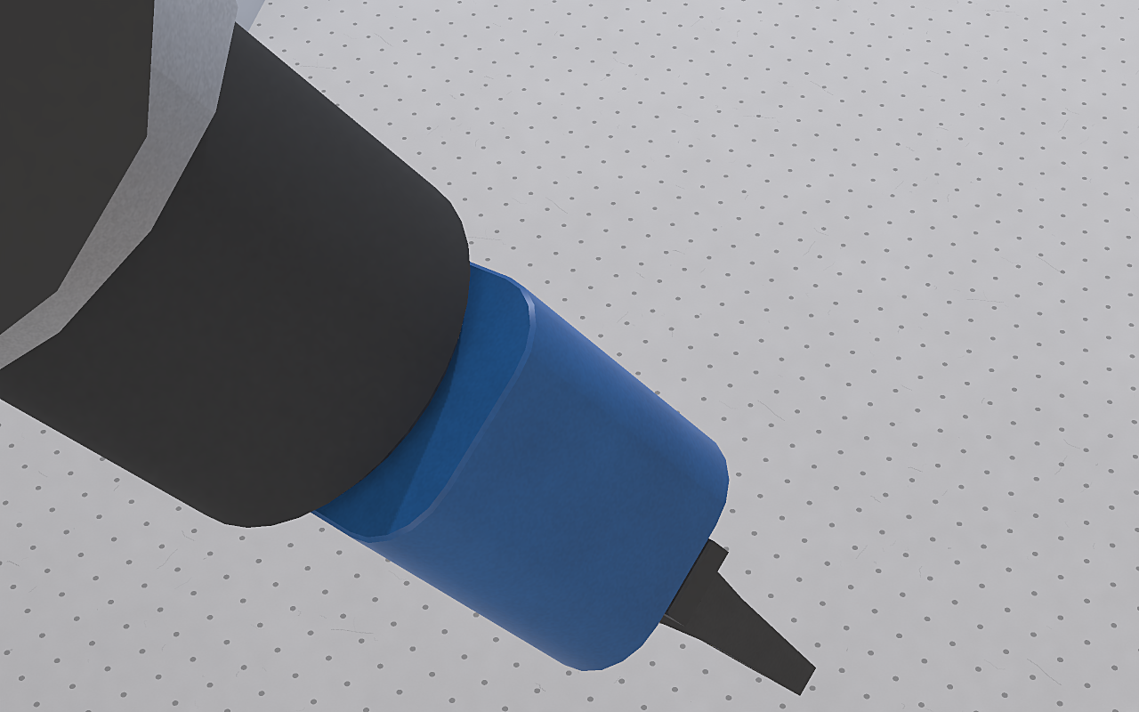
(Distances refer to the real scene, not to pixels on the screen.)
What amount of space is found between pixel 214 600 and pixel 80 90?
20.09 inches

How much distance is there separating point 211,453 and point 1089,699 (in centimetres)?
46.9

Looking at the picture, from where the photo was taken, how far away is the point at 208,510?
0.301 meters

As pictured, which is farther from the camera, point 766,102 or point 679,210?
point 766,102

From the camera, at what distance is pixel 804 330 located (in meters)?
0.805

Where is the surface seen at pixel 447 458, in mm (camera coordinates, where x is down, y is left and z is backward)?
(16, 19, -287)

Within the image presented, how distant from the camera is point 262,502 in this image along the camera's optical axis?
0.293 m

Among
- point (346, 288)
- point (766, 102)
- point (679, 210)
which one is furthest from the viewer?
point (766, 102)

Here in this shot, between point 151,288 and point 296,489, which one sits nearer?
point 151,288

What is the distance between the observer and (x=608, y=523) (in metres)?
0.309

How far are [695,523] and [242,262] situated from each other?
0.326 ft

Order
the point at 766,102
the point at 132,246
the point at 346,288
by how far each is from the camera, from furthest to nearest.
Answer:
the point at 766,102 → the point at 346,288 → the point at 132,246

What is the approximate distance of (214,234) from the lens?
0.850 feet

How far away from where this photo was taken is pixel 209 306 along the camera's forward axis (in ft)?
0.861

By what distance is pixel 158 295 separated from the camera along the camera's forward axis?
258mm

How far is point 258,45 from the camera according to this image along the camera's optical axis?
27.9cm

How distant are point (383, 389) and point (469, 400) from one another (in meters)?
0.014

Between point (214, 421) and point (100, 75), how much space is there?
0.074 metres

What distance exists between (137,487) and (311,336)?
49.0 centimetres

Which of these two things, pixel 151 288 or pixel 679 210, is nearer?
pixel 151 288

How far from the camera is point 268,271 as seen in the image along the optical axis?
266 mm

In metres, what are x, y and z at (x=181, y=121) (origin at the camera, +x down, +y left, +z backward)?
(-0.031, 0.051, -0.245)

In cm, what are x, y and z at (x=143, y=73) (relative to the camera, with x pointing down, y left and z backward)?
(-3.2, 4.9, -21.6)
